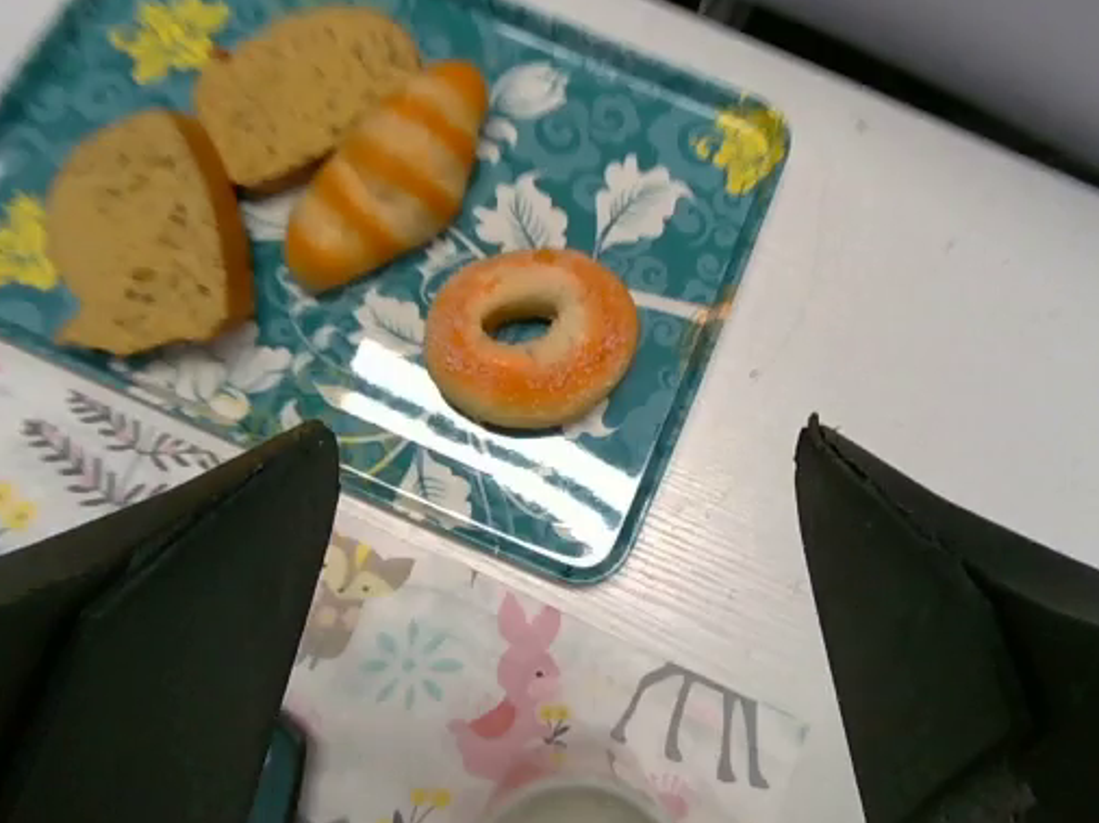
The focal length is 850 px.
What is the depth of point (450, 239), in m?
0.40
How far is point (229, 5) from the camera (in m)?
0.42
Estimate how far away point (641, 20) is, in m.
0.44
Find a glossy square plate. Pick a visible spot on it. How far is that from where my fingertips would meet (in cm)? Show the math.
Where the fingertips would meet: at (566, 444), depth ≈ 14.9 cm
Glossy square plate: at (617, 157), depth ≈ 41.6 cm
Ahead = object depth − fingertip depth = 41.6 − 14.9 = 26.7 cm
Right of the fingertips ≈ 1.4 cm
Down from the fingertips ≈ -11.1 cm
Straight-line distance = √(ahead² + right² + down²) = √(26.7² + 1.4² + (-11.1)²) = 28.9 cm
